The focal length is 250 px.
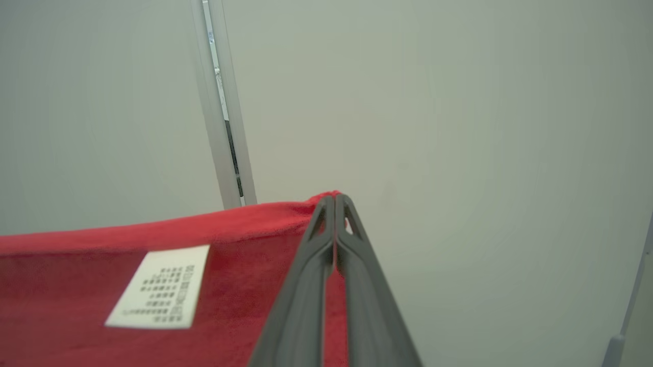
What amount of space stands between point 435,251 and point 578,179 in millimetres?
397

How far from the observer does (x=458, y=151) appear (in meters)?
0.598

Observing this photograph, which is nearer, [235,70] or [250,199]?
[235,70]

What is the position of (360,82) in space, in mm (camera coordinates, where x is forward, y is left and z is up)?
(567, -80, 227)

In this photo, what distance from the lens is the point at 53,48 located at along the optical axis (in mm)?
551

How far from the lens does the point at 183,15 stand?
21.32 inches

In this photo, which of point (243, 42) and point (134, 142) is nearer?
point (243, 42)

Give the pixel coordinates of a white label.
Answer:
(158,285)

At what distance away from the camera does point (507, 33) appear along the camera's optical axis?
1.735 ft

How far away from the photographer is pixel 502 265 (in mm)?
675

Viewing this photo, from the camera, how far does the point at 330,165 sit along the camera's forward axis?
0.616 metres

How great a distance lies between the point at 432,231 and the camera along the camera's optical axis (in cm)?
65.1

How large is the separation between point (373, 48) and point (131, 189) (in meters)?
0.682

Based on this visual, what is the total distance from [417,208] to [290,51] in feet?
1.573

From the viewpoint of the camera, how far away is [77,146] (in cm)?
60.4

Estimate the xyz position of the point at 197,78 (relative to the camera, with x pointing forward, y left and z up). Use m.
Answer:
(0.576, 0.296, 0.243)

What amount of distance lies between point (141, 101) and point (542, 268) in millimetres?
1122
